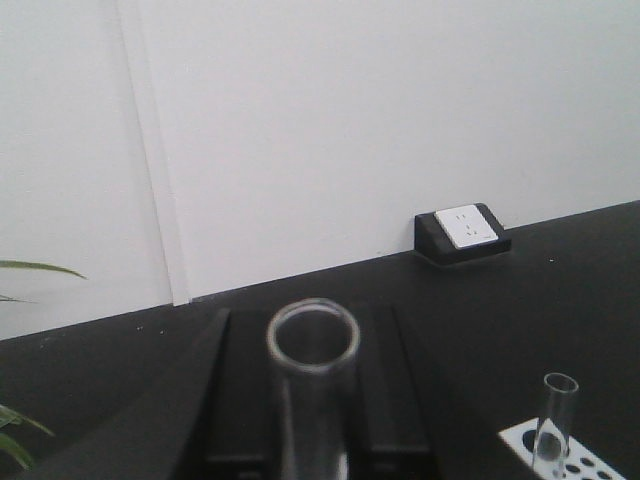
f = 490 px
The z-distance from the camera to the surface at 248,54 is 73.0 centimeters.
The z-distance from the camera to the surface at 574,172 is 102.3 centimeters.
The z-distance from the camera to the surface at 182,73 is 70.5 centimeters.
The z-distance from the camera to the surface at 207,262 is 79.8 centimeters.
